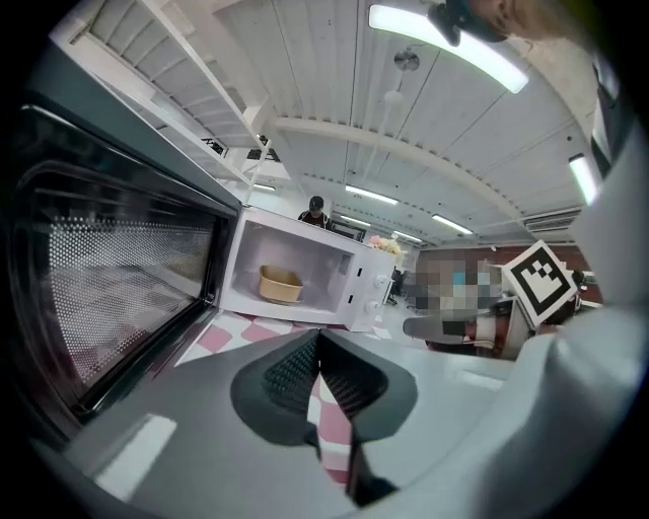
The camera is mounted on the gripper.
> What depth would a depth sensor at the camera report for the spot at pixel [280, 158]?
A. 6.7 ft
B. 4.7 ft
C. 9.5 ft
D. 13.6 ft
C.
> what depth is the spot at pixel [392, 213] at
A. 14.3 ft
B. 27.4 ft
A.
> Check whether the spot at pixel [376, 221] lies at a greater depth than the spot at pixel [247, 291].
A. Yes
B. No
A.
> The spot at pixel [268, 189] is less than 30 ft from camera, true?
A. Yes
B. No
A.
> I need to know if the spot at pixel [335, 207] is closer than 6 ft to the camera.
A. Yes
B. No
B.
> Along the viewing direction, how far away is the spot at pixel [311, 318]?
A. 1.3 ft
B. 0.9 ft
A.
